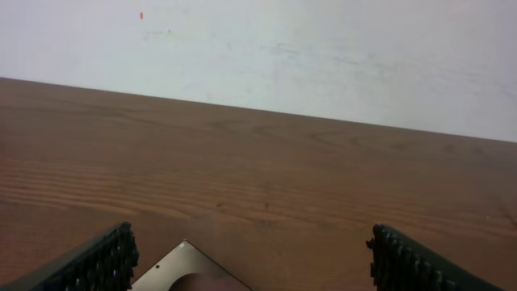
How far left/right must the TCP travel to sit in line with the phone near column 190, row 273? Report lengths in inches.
2.6 in to the left
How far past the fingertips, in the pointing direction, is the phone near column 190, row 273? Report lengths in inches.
3.9 in
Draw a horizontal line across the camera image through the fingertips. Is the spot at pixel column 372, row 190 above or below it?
above
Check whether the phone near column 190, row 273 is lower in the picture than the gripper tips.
yes
